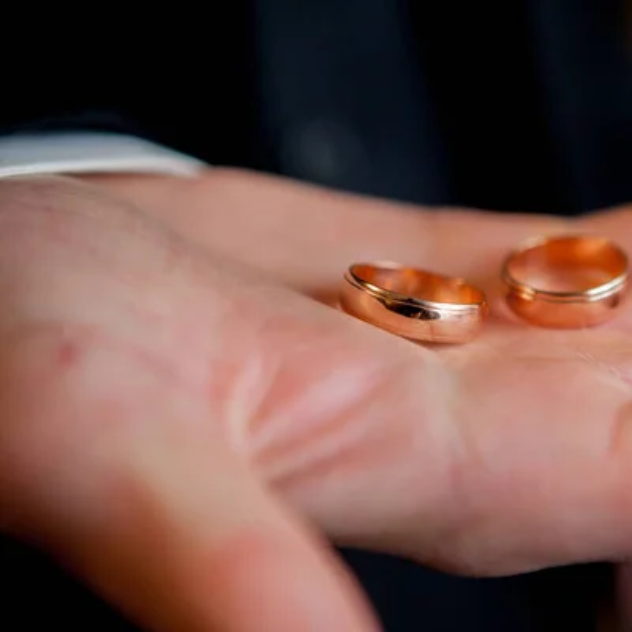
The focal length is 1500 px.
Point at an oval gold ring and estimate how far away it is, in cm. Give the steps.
Pixel: (414, 302)
Endpoints: (343, 286), (484, 318)
Apparent size = √((484 - 343)² + (318 - 286)²) = 145 px
Physical size ≈ 2.2 cm
Distance from the camera = focal length × physical size / apparent size = 1500 × 2.2 / 145 = 22.8 cm
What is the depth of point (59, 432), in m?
0.175
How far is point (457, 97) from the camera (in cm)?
32.3
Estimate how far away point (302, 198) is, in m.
0.263
